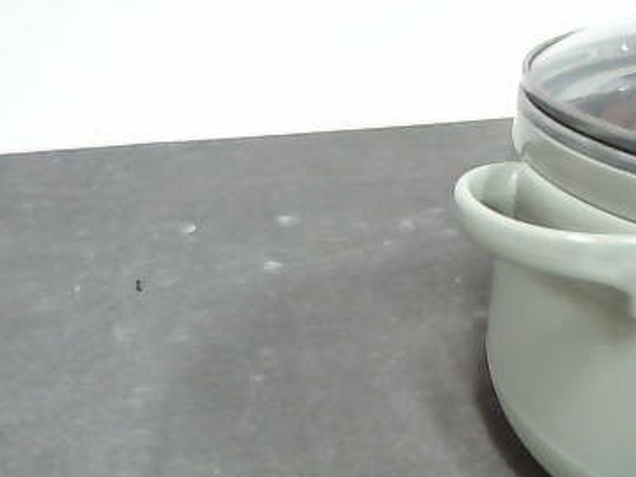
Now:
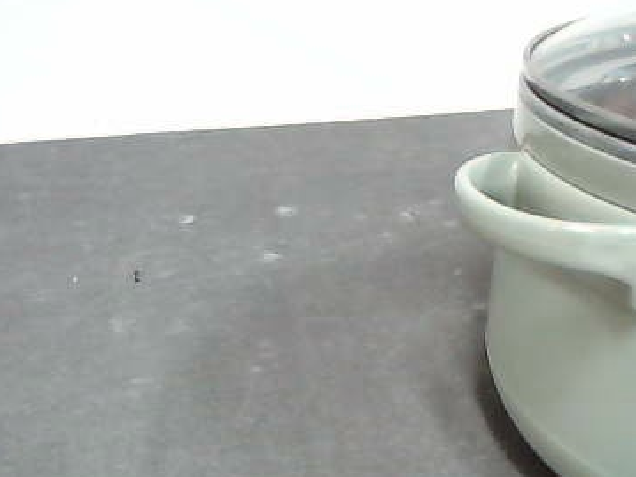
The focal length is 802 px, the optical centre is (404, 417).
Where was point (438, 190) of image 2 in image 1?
[439, 199]
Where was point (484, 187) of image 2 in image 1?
[484, 197]
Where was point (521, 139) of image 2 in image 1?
[521, 149]
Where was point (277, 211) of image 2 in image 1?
[278, 220]
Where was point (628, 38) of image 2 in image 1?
[627, 48]
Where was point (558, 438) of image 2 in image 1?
[559, 446]
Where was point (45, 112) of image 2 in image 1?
[47, 122]
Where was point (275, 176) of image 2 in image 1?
[276, 185]
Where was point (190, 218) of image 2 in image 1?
[192, 228]
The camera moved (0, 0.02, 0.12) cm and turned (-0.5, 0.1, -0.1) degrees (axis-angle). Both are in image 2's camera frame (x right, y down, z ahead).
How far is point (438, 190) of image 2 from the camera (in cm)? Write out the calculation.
In image 1: (439, 199)
Lens distortion: small
Corrected for the turn = (439, 199) rotated by (0.5, -0.1, 0.1) degrees = (438, 192)
Parallax in y = 192 - 190 = 2 px, too small to triangulate
Depth ≈ 57.1 cm
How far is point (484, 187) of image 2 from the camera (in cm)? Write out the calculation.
In image 1: (484, 197)
Lens distortion: small
Corrected for the turn = (484, 197) rotated by (0.5, -0.1, 0.1) degrees = (483, 190)
Parallax in y = 190 - 187 = 3 px, too small to triangulate
Depth ≈ 24.2 cm
